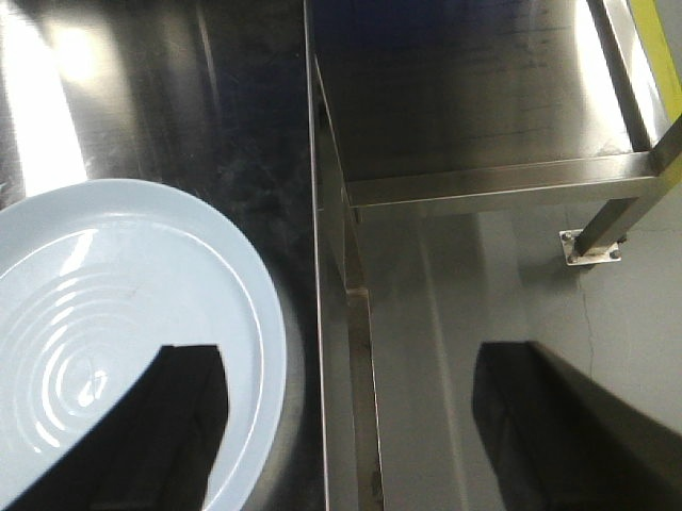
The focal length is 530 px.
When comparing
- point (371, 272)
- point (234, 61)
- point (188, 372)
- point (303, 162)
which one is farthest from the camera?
point (371, 272)

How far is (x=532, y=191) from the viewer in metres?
0.712

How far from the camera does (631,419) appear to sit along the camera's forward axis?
0.256ft

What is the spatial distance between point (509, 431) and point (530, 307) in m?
1.076

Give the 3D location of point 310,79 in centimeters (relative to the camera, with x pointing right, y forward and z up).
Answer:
(-1.7, 30.0, 9.0)

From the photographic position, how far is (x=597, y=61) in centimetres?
81.1

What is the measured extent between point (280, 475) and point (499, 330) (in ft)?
3.079

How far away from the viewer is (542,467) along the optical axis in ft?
0.260

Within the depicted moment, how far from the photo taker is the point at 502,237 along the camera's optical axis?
1.172 metres

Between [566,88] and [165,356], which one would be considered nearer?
[165,356]

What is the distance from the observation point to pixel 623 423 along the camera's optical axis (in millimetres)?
77

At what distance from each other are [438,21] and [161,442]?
919mm

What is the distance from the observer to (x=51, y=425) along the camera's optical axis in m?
0.231

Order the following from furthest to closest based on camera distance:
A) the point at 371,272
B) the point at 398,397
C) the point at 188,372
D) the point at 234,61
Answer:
the point at 371,272 > the point at 398,397 > the point at 234,61 > the point at 188,372

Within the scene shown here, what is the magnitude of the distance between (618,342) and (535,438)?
3.608 feet

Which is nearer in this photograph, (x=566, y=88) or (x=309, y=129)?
(x=309, y=129)

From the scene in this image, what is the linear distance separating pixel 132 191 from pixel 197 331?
0.076 metres

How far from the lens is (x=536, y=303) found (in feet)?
3.605

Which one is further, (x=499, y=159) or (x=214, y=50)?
(x=499, y=159)

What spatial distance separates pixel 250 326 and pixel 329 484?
0.074 metres

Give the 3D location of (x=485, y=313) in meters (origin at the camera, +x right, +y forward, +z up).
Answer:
(0.300, 1.106, -0.158)

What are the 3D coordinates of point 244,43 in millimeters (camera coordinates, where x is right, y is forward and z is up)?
(-58, 317, 116)

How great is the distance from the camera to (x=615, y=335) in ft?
3.441
